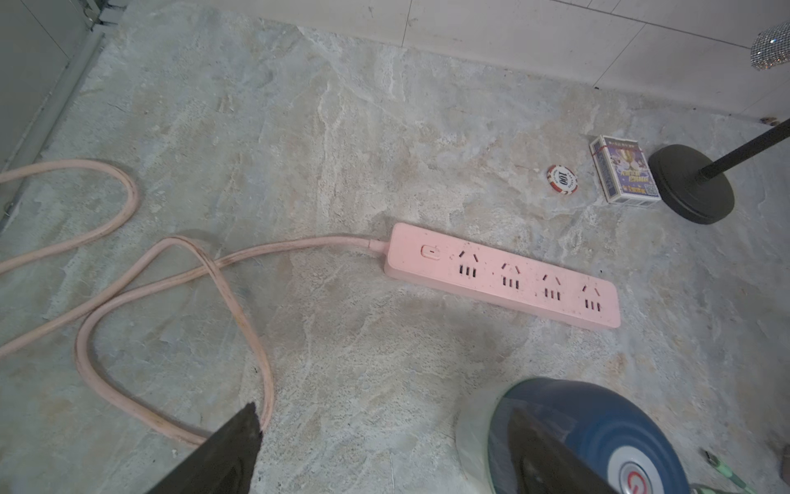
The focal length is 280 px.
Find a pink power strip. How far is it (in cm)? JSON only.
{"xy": [440, 261], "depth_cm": 24.4}
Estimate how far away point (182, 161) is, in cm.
26.7
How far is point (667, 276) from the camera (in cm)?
31.6
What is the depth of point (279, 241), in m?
0.255
